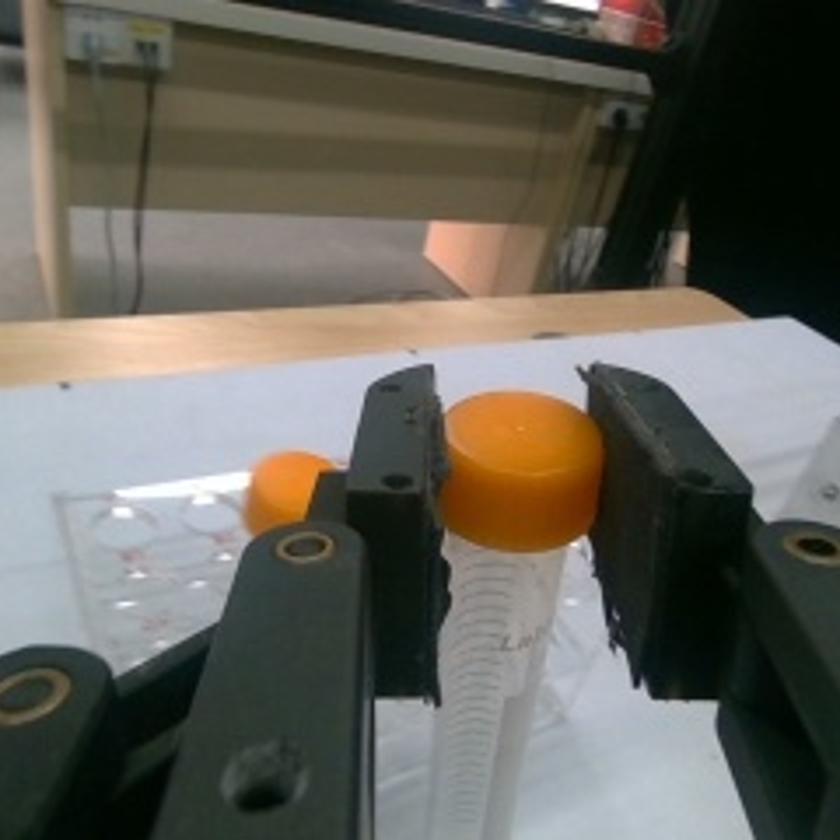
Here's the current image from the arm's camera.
**Question:** The orange cap at x=519, y=498: how wide (cm)? Digits only.
**Answer:** 2

